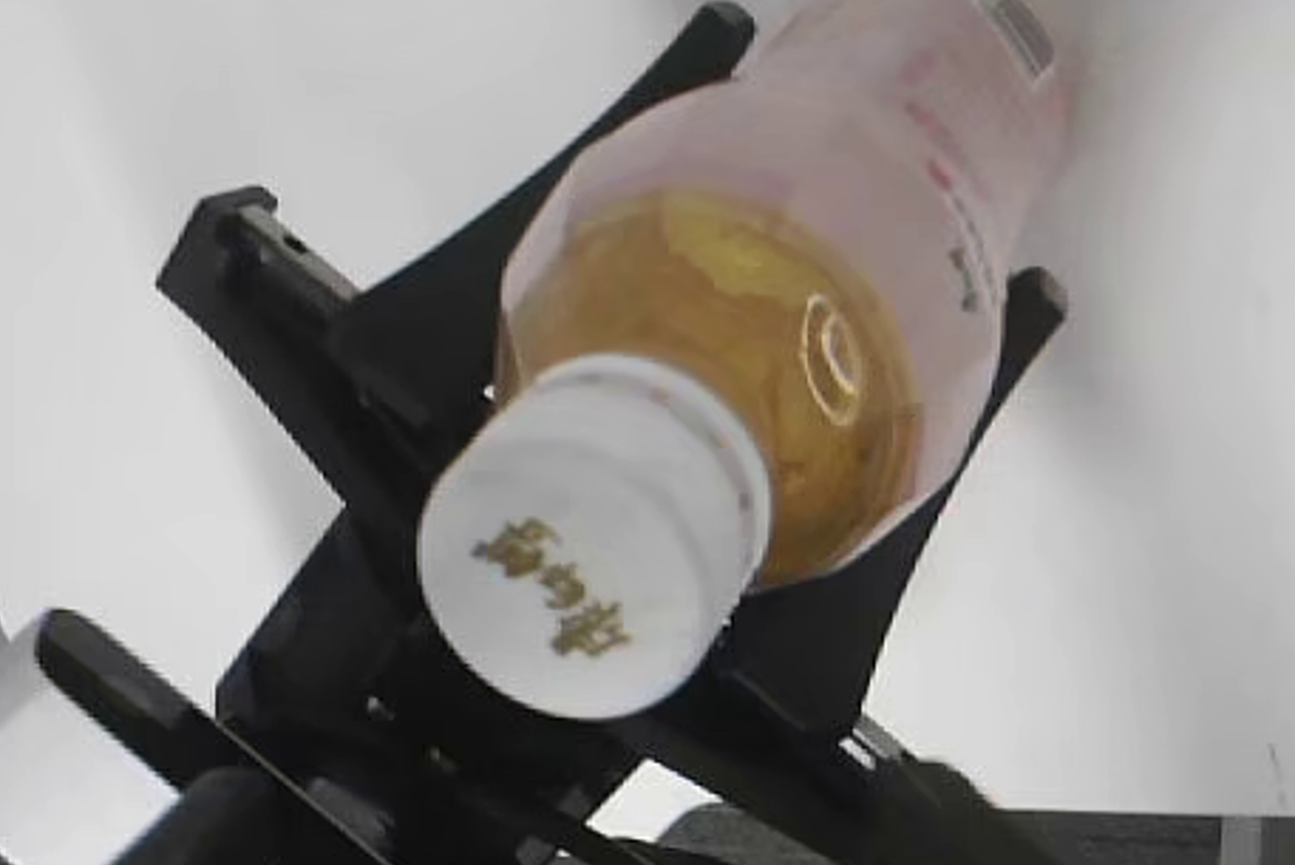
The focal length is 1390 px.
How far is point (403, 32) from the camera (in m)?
0.39
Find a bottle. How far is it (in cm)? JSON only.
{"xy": [758, 287], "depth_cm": 16.8}
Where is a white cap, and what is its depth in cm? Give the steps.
Location: (593, 537)
Endpoints: (471, 667), (730, 409)
Apparent size = √((730 − 471)² + (667 − 409)²) = 366 px
Physical size ≈ 3.9 cm
Depth = focal length × physical size / apparent size = 1390 × 3.9 / 366 = 14.8 cm
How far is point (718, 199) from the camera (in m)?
0.17
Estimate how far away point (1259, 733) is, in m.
0.33
